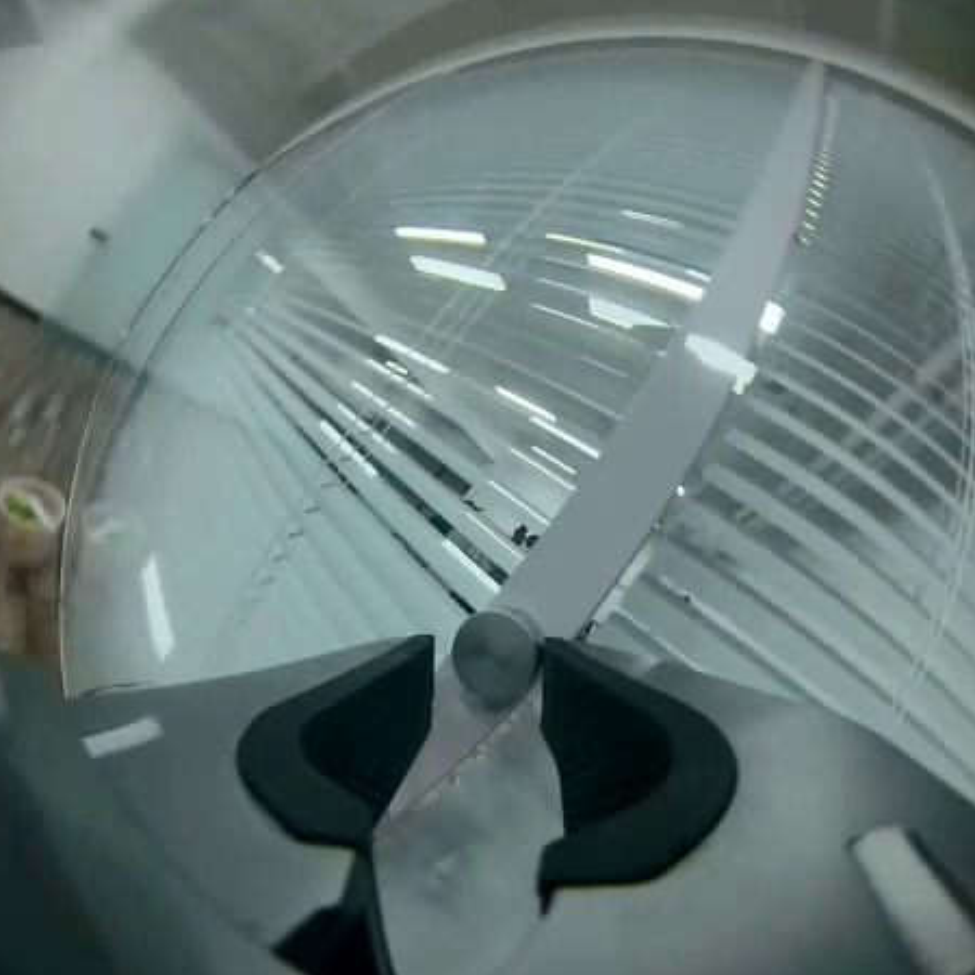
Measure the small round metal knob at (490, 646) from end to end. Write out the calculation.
Actual size ≈ 2.5 cm
Endpoints: (465, 621), (530, 686)
Apparent size = sqrt((530 - 465)^2 + (686 - 621)^2) = 92 px
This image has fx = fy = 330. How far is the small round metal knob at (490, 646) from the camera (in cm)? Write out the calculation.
Depth = focal length * actual size / apparent size = 330 * 2.5 / 92 = 9.0 cm
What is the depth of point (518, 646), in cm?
8.3
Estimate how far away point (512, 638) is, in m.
0.08
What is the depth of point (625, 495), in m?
0.10
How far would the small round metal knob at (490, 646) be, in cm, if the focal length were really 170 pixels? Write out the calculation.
Depth = focal length * actual size / apparent size = 170 * 2.5 / 92 = 4.6 cm
